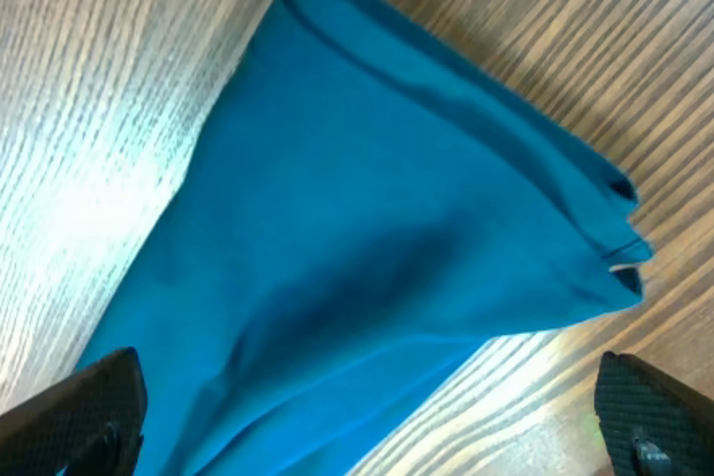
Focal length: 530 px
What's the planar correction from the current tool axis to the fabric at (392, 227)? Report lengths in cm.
0.4cm right / 3.6cm down.
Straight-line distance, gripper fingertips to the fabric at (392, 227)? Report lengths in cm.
Approximately 12.4cm.
